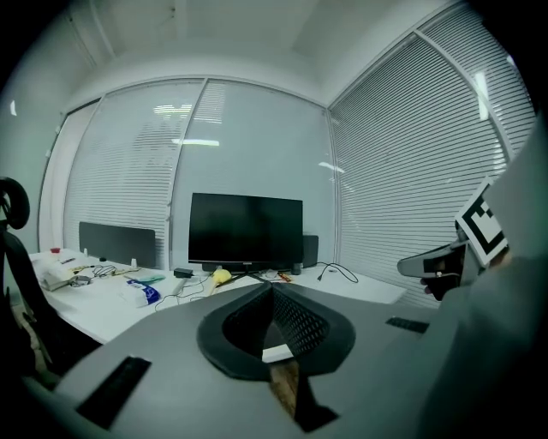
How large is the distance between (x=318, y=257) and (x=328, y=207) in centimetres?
42.2

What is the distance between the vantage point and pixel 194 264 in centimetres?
69.9

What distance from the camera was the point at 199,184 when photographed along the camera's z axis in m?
0.738

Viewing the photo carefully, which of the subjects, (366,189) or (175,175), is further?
(366,189)

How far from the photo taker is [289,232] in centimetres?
68.1

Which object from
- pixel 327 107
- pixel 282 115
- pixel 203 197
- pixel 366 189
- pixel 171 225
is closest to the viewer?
pixel 203 197

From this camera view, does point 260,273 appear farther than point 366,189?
No

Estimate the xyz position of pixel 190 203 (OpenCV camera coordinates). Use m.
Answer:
(-0.506, -0.105, 0.715)

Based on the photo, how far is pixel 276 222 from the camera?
67.1 cm

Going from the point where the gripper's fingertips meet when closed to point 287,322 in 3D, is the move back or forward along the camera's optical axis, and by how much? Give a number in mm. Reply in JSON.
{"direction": "back", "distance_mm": 29}

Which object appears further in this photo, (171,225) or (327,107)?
(327,107)

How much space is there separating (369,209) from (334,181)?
41.1 cm

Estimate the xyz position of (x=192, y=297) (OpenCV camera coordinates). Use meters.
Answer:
(-0.315, 0.300, 0.415)

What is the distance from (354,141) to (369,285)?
1.053m

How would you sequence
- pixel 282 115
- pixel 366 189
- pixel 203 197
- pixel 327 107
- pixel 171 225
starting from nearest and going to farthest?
pixel 203 197, pixel 171 225, pixel 366 189, pixel 282 115, pixel 327 107

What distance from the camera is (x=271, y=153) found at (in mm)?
892

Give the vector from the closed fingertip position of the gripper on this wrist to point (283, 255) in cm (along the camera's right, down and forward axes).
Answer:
(5.1, 13.2, 55.0)

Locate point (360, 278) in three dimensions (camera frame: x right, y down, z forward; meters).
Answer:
(0.530, 0.346, 0.648)

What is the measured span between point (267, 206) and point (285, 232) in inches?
6.65

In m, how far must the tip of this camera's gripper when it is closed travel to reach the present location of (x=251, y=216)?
0.549

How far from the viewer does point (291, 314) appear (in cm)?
7.8

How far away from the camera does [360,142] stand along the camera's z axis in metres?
0.806

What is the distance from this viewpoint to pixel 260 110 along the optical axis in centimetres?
88.9

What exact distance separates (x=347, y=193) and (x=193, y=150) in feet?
3.943

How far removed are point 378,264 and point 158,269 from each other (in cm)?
137.9

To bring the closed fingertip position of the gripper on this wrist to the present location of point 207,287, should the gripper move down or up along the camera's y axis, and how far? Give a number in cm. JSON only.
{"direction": "down", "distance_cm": 25.3}

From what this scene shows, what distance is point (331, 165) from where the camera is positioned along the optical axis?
3.510ft
